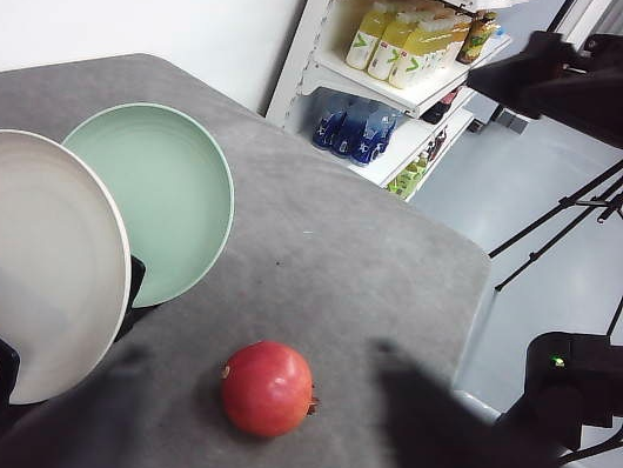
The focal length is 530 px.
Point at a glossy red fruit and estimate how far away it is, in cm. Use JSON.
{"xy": [266, 385], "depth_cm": 44.8}
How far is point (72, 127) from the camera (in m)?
0.798
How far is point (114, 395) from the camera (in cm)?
10.1
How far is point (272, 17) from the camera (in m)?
1.549
